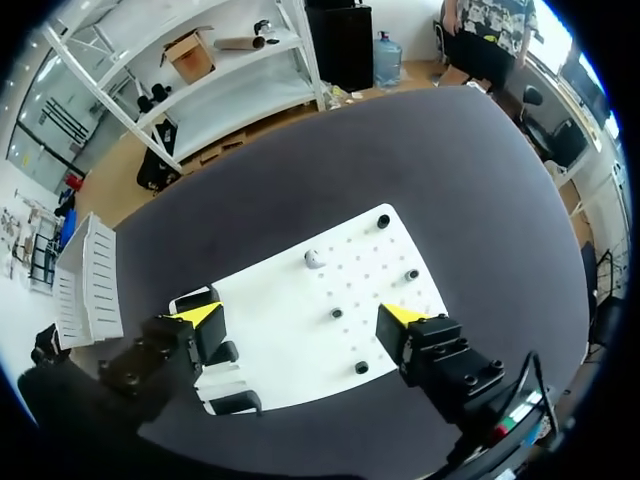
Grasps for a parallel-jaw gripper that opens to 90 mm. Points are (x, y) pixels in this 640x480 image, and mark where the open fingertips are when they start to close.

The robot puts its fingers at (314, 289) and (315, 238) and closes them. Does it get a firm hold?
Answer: Yes

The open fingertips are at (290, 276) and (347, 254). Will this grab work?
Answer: Yes

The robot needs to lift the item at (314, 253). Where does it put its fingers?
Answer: [[316, 245], [319, 281]]

